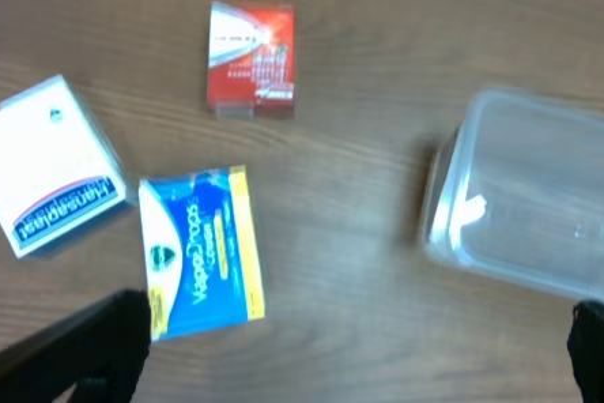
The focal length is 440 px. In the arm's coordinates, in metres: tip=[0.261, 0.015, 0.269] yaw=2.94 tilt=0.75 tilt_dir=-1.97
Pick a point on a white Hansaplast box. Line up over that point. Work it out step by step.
White Hansaplast box: at (34, 144)
Spot straight below the gripper: (296, 293)
Offset right in the image: about -0.198 m
Offset up in the image: about 0.104 m
Image right, in the arm's axes = (cos(yaw), sin(yaw)) = (cos(2.94), sin(2.94)) = (-0.980, 0.200)
Image up, in the arm's axes = (-sin(yaw), cos(yaw)) = (-0.200, -0.980)
Move = offset right * image right + offset up * image up = -0.198 * (-0.980, 0.200) + 0.104 * (-0.200, -0.980) = (0.173, -0.142) m
Goal = tip + move = (0.261, 0.015) + (0.173, -0.142) = (0.434, -0.127) m
Distance to move = sqrt(0.173^2 + (-0.142)^2) = 0.224 m
Lined up before the move (within 0.02 m)? 0.224 >= 0.02, so no
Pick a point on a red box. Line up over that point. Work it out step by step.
Red box: at (252, 49)
Spot straight below the gripper: (296, 293)
Offset right in the image: about -0.048 m
Offset up in the image: about 0.198 m
Image right, in the arm's axes = (cos(yaw), sin(yaw)) = (cos(2.94), sin(2.94)) = (-0.980, 0.200)
Image up, in the arm's axes = (-sin(yaw), cos(yaw)) = (-0.200, -0.980)
Move = offset right * image right + offset up * image up = -0.048 * (-0.980, 0.200) + 0.198 * (-0.200, -0.980) = (0.007, -0.204) m
Goal = tip + move = (0.261, 0.015) + (0.007, -0.204) = (0.268, -0.189) m
Distance to move = sqrt(0.007^2 + (-0.204)^2) = 0.204 m
Lined up before the move (within 0.02 m)? 0.204 >= 0.02, so no
